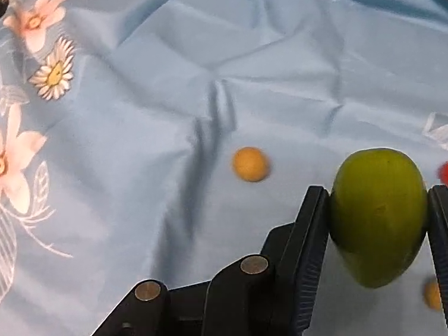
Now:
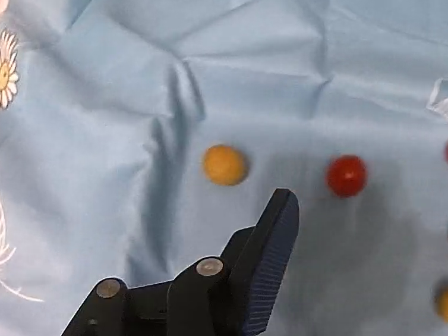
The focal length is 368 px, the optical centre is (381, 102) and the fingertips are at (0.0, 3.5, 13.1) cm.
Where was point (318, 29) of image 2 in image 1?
[335, 67]
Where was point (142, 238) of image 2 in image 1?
[178, 208]
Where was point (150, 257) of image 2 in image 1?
[182, 228]
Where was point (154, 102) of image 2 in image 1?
[197, 107]
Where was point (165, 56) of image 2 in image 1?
[207, 74]
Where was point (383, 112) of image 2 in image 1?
[387, 135]
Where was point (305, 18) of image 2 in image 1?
[324, 57]
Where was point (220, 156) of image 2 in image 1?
[248, 156]
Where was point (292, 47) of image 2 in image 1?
[312, 78]
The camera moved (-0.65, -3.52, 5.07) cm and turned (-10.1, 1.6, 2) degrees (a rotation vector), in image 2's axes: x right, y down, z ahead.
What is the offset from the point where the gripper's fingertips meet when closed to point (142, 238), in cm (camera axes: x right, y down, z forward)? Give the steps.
In image 1: (178, 208)
Lens distortion: too large to triangulate
Depth: about 15.1 cm
Right of the camera: about -12.3 cm
Down from the camera: about 7.0 cm
Offset = (right, down, depth) - fingertips = (-12.3, 7.0, 15.1) - (0.0, 3.5, 13.1) = (-12.3, 3.5, 2.0) cm
Between the fingers? no
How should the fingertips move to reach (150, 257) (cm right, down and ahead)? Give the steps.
In image 1: (182, 228)
Lens distortion: too large to triangulate
Depth: about 15.4 cm
Right of the camera: about -12.2 cm
Down from the camera: about 8.2 cm
Offset = (right, down, depth) - fingertips = (-12.2, 8.2, 15.4) - (0.0, 3.5, 13.1) = (-12.2, 4.7, 2.3) cm
Between the fingers? no
